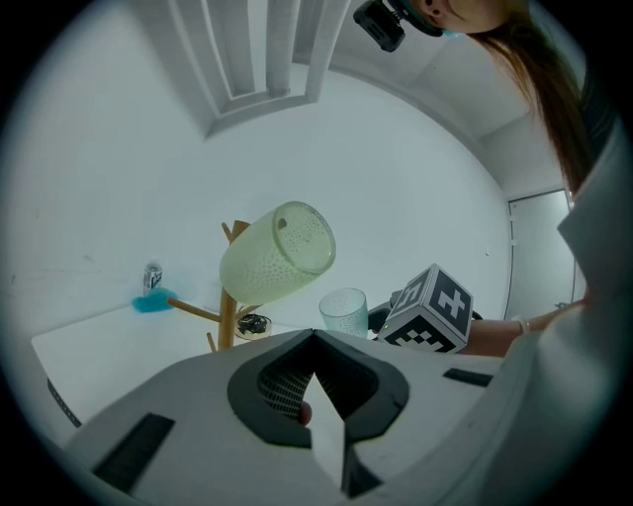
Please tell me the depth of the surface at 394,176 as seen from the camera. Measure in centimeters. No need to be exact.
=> 74 centimeters
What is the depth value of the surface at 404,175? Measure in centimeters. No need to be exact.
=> 75 centimeters
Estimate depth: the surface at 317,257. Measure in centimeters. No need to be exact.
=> 10 centimeters
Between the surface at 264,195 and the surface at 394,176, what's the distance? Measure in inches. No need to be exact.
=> 28 inches
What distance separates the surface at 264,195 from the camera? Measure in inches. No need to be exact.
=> 24 inches
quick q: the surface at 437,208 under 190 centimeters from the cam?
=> yes
